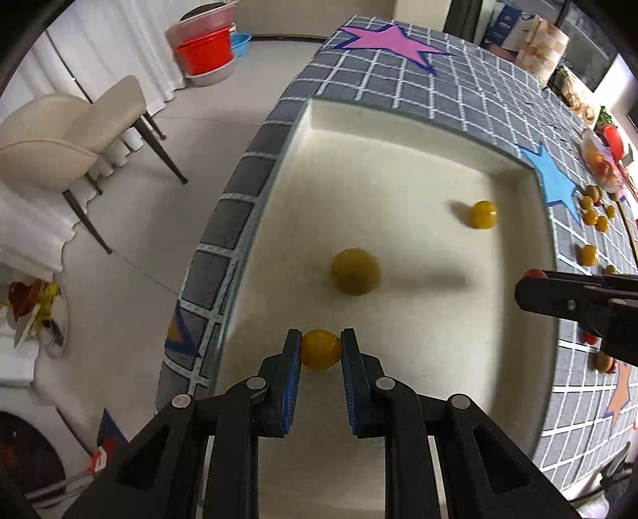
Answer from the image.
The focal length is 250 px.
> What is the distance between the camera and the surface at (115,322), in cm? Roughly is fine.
~68 centimeters.
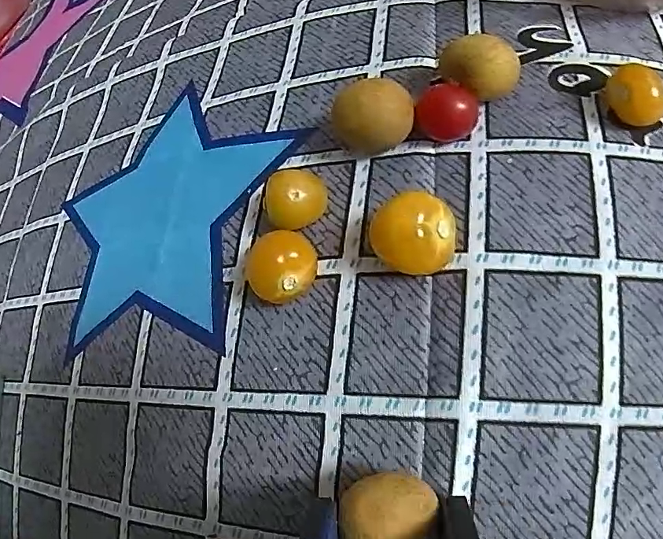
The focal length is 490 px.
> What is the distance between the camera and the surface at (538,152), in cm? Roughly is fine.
~14 centimeters.
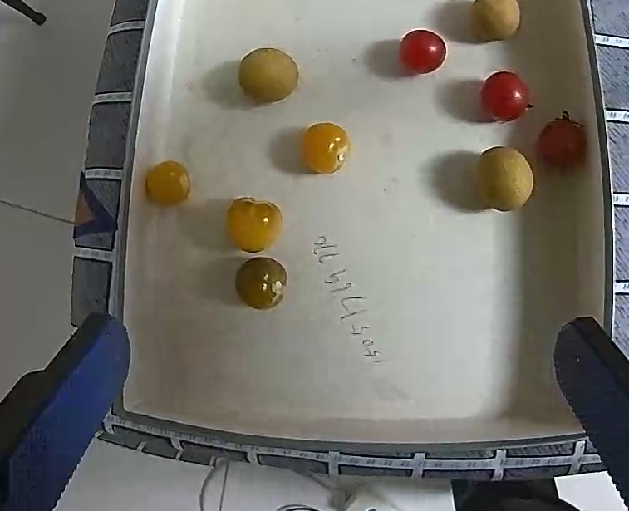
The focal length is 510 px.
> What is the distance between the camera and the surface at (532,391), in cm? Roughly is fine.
~22 centimeters.
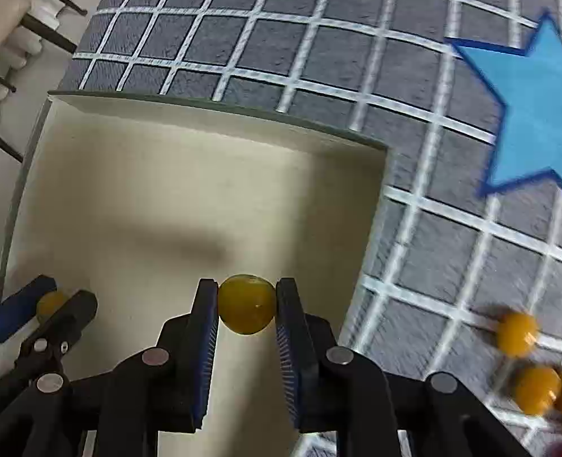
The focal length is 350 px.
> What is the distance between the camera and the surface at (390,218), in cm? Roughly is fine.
~16 centimeters.
